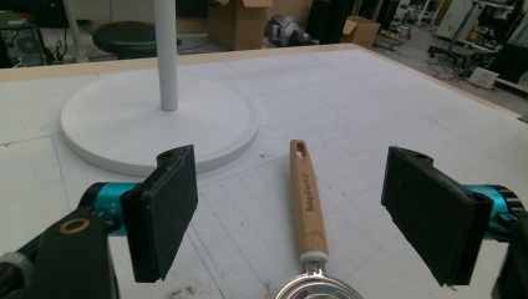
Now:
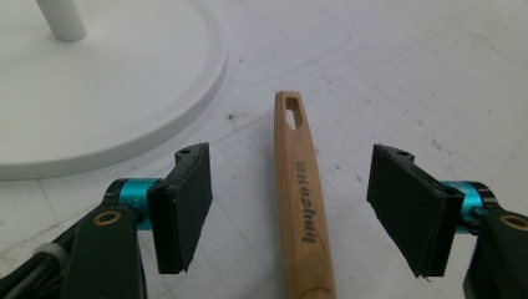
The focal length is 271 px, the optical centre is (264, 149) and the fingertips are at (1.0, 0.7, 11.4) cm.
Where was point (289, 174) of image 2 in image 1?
[299, 182]
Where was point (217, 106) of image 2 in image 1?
[253, 150]
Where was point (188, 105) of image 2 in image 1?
[238, 146]
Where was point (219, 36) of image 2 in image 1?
[255, 112]
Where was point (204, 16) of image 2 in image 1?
[245, 101]
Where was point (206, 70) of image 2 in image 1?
[247, 129]
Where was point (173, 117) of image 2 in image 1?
[229, 152]
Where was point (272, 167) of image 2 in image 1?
[288, 182]
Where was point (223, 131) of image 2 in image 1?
[257, 162]
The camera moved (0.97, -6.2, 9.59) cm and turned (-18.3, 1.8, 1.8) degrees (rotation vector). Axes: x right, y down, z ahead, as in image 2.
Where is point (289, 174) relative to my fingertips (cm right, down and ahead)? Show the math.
Match in image 1: (299, 182)
Lens distortion: small
Without the rotation = (299, 182) rotated by (18.3, -1.8, -1.8) degrees = (290, 94)
Parallax in y = 94 - 174 = -80 px
Pixels from centre = 94 - 149 = -55 px
Depth = (focal length * move down - pixels from centre * move ahead) / parallax = (271 * (-6.2) - (-55) * 9.59) / (-80) = (-1680.2 - (-527.45)) / (-80) = -1152.75 / (-80) = 14.4 cm
Right of the camera = (x - centre x) * depth / focal length = (289 - 264) * 14.4 / 271 = 1.3 cm
Down from the camera = (y - centre y) * depth / focal length = (174 - 149) * 14.4 / 271 = 1.3 cm
Offset = (right, down, depth) - fingertips = (1.3, 1.3, 14.4) - (1.0, 0.7, 11.4) = (0.3, 0.6, 3.0) cm
Between the fingers? no
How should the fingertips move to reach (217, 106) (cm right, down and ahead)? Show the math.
Match in image 1: (253, 150)
Lens distortion: small
Without the rotation = (253, 150) rotated by (18.3, -1.8, -1.8) degrees = (242, 61)
Parallax in y = 61 - 106 = -45 px
Pixels from centre = 61 - 149 = -88 px
Depth = (focal length * move down - pixels from centre * move ahead) / parallax = (271 * (-6.2) - (-88) * 9.59) / (-45) = (-1680.2 - (-843.92)) / (-45) = -836.28 / (-45) = 18.6 cm
Right of the camera = (x - centre x) * depth / focal length = (217 - 264) * 18.6 / 271 = -3.2 cm
Down from the camera = (y - centre y) * depth / focal length = (106 - 149) * 18.6 / 271 = -3.0 cm
Offset = (right, down, depth) - fingertips = (-3.2, -3.0, 18.6) - (1.0, 0.7, 11.4) = (-4.2, -3.7, 7.2) cm
Between the fingers? no
